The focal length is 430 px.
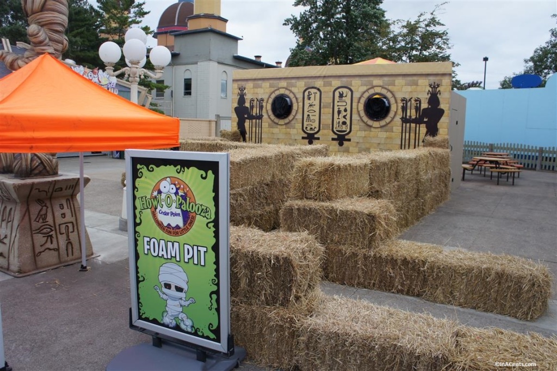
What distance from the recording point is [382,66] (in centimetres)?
1246

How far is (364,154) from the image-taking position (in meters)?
8.34

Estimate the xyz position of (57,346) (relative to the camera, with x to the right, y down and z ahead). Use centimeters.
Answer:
(-191, 140, 373)

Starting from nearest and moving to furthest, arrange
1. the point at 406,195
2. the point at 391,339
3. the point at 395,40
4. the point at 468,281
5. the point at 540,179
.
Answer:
1. the point at 391,339
2. the point at 468,281
3. the point at 406,195
4. the point at 540,179
5. the point at 395,40

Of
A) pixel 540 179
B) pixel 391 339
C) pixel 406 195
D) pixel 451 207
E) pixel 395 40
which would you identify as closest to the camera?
pixel 391 339

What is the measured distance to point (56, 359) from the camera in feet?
11.6

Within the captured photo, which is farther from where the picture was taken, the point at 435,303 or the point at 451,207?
the point at 451,207

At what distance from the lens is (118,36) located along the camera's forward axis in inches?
1012

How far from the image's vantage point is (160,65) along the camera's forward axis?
31.5ft

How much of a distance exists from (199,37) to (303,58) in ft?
26.8

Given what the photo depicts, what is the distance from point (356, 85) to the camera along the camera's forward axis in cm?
1289

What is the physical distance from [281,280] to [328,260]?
6.95 ft

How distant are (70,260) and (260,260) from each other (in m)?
3.62

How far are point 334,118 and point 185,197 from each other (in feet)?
34.8

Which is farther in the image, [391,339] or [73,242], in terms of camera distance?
[73,242]

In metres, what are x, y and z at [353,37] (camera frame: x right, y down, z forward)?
(4.64, -9.11, 26.52)

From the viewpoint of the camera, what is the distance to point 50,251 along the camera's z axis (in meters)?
5.64

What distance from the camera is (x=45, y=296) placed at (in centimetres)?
477

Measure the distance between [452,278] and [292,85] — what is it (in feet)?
33.7

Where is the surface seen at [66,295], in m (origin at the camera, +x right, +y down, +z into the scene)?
(-2.37, 1.22, 4.82)

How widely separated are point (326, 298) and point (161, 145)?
255 centimetres

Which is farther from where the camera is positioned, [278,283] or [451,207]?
[451,207]

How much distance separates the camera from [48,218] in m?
5.61
